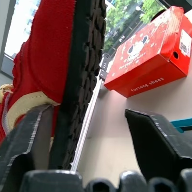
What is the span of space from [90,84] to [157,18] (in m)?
0.443

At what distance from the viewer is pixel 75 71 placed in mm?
105

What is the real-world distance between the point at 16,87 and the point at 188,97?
14.04 inches

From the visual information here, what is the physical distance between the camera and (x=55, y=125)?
0.373 feet

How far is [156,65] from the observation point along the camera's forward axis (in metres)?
0.423

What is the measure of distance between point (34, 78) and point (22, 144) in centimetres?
5.3

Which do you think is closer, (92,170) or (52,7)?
(52,7)

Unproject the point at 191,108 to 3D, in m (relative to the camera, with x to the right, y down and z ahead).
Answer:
(0.177, 0.024, 0.370)

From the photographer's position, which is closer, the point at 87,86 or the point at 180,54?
the point at 87,86

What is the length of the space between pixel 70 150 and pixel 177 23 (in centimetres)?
40.4

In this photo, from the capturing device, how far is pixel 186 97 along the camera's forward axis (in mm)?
396

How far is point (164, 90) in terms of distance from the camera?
465 millimetres

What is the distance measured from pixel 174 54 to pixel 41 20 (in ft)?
1.215

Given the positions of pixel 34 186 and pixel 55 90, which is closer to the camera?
pixel 34 186

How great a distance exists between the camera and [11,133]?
66 millimetres

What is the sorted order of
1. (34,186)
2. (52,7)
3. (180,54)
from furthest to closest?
(180,54)
(52,7)
(34,186)

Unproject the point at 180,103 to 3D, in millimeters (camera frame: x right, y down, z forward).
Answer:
(170, 16, 401)

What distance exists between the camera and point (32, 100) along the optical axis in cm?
11.1

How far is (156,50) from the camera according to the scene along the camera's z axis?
40.9 centimetres

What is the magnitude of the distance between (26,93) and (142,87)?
43.1 centimetres

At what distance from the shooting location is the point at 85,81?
0.115 m

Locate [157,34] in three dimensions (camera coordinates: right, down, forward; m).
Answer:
(0.137, -0.138, 0.445)

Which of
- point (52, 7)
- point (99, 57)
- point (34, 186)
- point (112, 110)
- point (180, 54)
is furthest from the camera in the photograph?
point (112, 110)
